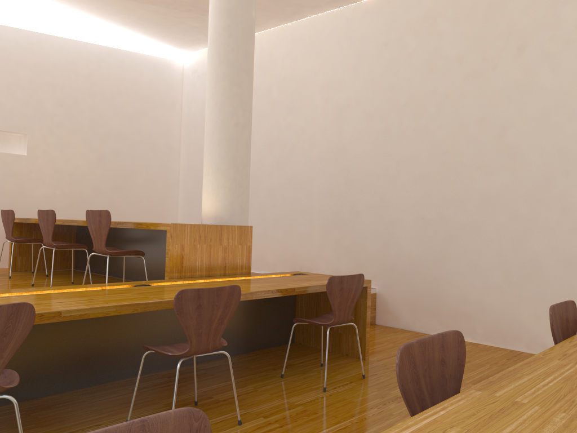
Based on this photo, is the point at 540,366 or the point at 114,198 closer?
the point at 540,366

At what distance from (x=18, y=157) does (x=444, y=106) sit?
4.97m

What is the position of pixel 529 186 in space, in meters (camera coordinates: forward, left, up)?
(4.22, -2.04, 0.25)

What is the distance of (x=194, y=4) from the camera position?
589cm

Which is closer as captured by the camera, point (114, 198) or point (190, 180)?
point (114, 198)

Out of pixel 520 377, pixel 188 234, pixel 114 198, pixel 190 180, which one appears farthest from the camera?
pixel 190 180

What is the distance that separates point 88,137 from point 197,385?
473 cm

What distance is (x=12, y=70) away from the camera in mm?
6031

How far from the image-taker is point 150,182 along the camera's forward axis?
292 inches

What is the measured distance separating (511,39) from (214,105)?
2662 millimetres

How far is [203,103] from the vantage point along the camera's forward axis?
7.42 m

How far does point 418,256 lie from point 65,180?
456 cm

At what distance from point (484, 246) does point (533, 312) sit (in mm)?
674

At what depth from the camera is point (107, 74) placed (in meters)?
6.91

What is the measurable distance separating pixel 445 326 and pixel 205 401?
8.92ft

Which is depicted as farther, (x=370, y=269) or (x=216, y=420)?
(x=370, y=269)

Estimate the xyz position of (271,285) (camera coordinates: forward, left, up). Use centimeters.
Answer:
(326, 11, -45)

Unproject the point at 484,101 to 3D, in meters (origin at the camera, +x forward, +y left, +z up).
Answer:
(4.52, -1.77, 1.04)

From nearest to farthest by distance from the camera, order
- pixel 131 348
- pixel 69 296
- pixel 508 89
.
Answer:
pixel 69 296 < pixel 131 348 < pixel 508 89

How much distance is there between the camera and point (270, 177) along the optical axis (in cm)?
638

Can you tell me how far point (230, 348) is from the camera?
3743 millimetres

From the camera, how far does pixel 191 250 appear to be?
354cm

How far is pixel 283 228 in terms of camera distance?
6201 millimetres
